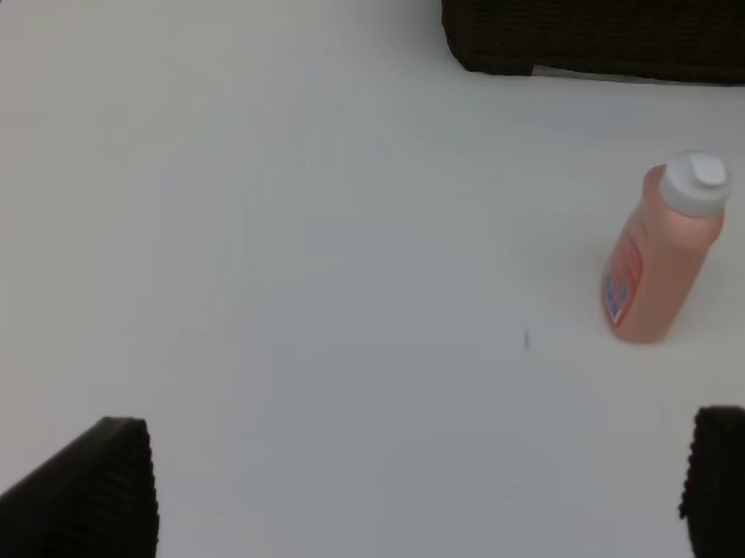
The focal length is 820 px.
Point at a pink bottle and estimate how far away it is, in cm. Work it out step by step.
Pixel: (663, 252)
Edge pixels: (624, 227), (702, 262)
Size in pixels = √((702 − 624)² + (262 − 227)²) = 85 px
Actual size ≈ 3.9 cm
Distance = focal length × actual size / size in pixels = 820 × 3.9 / 85 = 37.6 cm
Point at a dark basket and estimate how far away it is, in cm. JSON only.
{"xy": [623, 2], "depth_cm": 46.3}
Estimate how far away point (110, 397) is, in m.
0.389
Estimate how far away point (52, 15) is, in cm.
55.6
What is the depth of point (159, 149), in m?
0.487
